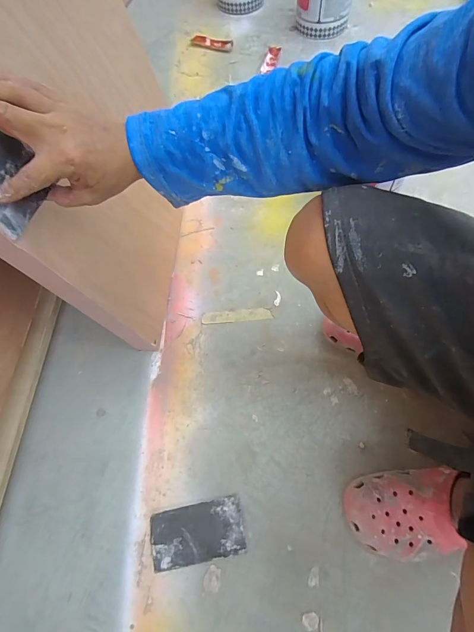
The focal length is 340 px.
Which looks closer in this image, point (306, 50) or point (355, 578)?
point (355, 578)

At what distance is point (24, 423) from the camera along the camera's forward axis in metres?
0.559

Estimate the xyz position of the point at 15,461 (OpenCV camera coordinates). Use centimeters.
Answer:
(-37.1, 24.4, 56.0)

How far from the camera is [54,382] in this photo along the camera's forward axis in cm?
61.8

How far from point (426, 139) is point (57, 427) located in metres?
0.656

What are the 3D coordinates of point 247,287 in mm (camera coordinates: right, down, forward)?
(22, -59, 686)

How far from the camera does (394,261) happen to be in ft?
0.930

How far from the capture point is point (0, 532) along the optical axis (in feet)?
1.741

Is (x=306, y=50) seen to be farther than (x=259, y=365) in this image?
Yes

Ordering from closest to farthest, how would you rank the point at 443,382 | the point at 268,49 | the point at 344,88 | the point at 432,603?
the point at 344,88 → the point at 443,382 → the point at 432,603 → the point at 268,49

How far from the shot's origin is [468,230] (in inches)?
12.16

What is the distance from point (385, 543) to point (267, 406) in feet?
0.820

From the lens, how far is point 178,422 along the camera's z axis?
585 mm

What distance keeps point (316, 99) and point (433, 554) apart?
579 mm

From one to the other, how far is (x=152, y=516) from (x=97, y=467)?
0.411 feet

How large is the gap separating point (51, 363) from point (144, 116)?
49.5cm

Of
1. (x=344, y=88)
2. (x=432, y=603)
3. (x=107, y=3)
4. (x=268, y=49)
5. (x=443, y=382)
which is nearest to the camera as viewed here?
(x=344, y=88)

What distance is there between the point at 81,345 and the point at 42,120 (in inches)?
17.69

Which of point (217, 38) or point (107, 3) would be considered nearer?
point (107, 3)

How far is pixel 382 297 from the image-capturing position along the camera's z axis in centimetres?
29.3

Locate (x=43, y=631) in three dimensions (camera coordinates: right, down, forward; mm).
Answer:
(-276, 451, 479)

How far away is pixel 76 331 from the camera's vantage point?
66.4 cm

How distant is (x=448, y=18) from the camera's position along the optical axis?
21.5cm
